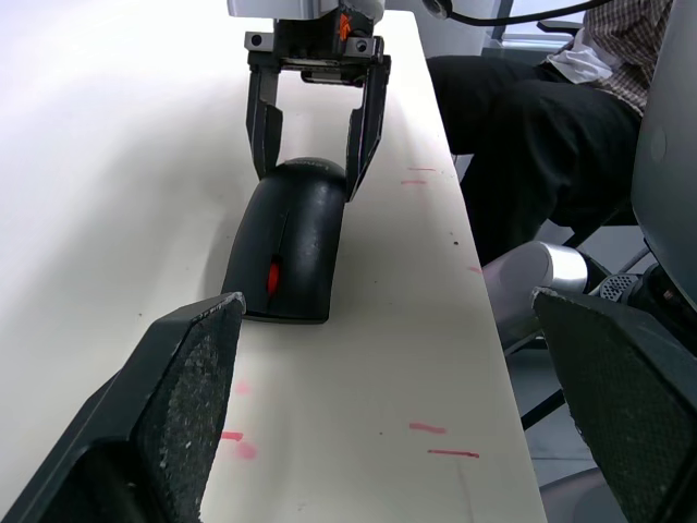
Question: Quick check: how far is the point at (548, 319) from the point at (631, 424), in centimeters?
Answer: About 3.1 cm, straight-line.

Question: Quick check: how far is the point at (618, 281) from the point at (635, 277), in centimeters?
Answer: About 1.4 cm, straight-line.

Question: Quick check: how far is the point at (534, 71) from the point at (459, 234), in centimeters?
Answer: About 83.7 cm, straight-line.

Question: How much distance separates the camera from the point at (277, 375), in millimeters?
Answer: Estimated at 209 mm.

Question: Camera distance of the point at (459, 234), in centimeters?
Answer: Depth: 29.1 cm.

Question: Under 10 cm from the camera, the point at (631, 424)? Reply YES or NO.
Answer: YES

